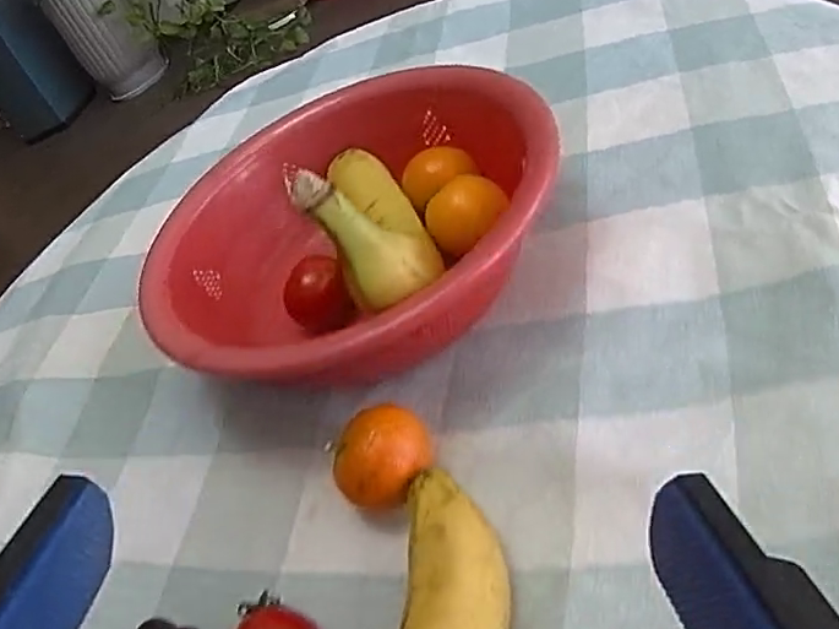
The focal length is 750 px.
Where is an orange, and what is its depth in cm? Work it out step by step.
Location: (386, 448)
Endpoints: (346, 498), (414, 414)
Size in pixels = √((414 − 346)² + (498 − 414)²) = 108 px
Physical size ≈ 3.6 cm
Depth = focal length × physical size ÷ size in pixels = 750 × 3.6 ÷ 108 = 25.0 cm
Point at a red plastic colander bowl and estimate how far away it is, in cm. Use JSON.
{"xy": [229, 243], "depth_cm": 37.4}
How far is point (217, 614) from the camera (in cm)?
25.5
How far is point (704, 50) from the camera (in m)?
0.376
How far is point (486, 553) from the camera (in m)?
0.206
